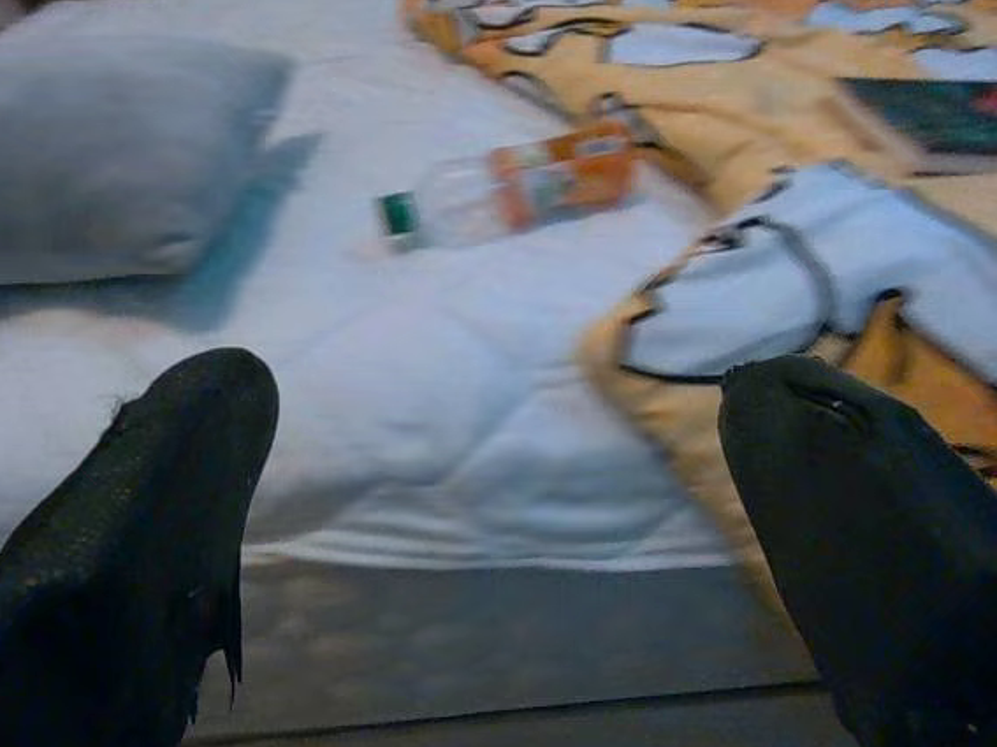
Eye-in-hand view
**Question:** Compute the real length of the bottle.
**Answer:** My estimate is 17.3 cm.

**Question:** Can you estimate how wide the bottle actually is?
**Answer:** Looks like 5.6 cm.

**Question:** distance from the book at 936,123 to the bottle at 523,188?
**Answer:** About 26.7 cm.

